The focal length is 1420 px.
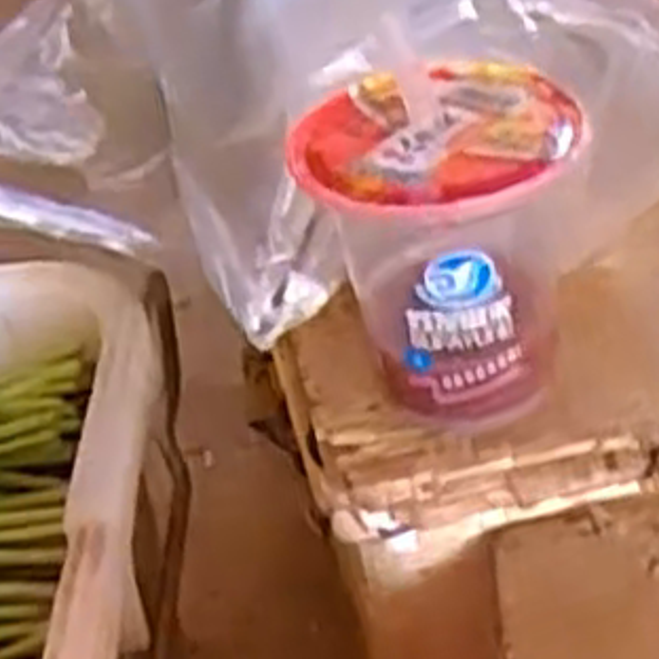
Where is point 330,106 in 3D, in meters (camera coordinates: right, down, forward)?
(0.000, -0.069, 0.437)

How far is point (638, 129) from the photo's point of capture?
484 millimetres

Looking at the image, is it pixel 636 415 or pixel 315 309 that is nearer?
pixel 636 415

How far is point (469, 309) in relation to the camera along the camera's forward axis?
1.369ft

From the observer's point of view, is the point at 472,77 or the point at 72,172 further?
the point at 72,172

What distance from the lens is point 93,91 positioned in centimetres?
56.2

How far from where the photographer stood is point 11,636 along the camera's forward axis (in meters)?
0.599

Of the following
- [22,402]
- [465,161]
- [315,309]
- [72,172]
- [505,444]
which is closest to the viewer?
[465,161]

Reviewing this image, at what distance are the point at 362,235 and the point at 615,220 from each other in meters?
0.104

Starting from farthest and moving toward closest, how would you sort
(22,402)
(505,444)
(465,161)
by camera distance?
1. (22,402)
2. (505,444)
3. (465,161)

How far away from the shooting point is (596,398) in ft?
1.506

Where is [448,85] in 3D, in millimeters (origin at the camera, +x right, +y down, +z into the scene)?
(38, -78, 451)

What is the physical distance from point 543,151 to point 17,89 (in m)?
0.238

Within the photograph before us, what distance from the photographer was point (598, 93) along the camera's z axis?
1.572 feet

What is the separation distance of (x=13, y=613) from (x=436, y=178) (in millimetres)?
303

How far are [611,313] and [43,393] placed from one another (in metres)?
0.277

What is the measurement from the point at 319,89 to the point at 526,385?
0.373 ft

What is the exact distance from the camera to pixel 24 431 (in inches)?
25.44

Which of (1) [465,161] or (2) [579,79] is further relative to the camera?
(2) [579,79]

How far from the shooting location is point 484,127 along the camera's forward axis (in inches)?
16.54

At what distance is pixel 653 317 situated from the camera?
495 millimetres

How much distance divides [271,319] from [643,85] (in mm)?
148

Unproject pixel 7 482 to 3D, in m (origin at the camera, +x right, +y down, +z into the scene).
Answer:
(-0.143, 0.067, 0.645)
